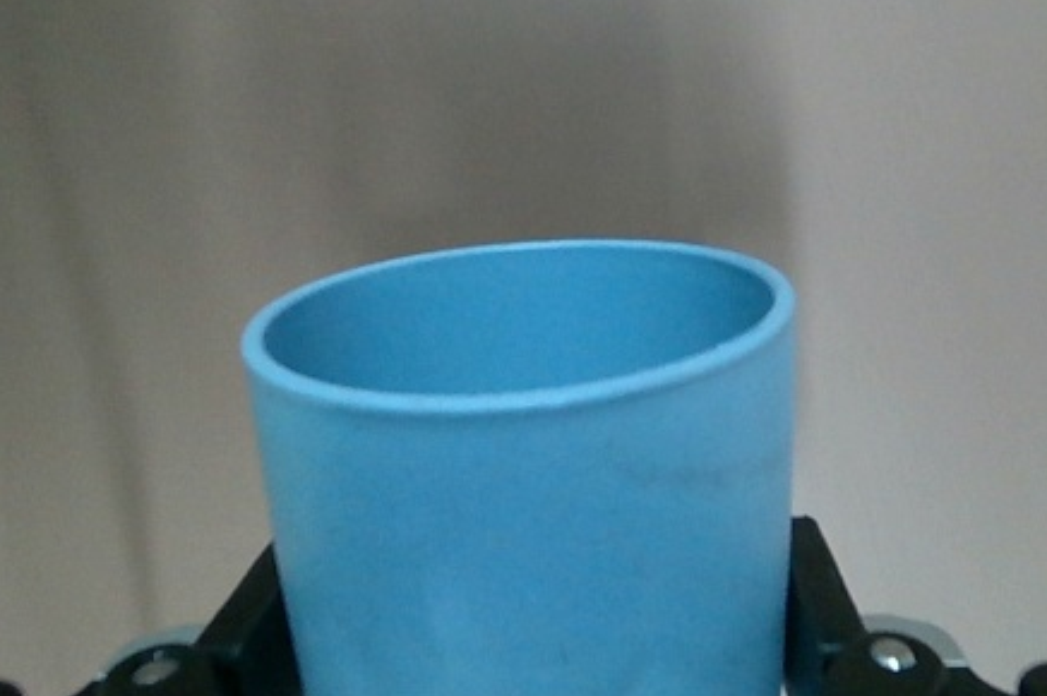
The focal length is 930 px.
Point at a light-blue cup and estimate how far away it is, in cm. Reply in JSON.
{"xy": [529, 442], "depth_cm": 10.9}
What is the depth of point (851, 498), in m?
0.227
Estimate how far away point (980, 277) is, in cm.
22.7
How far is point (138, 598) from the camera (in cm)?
23.7
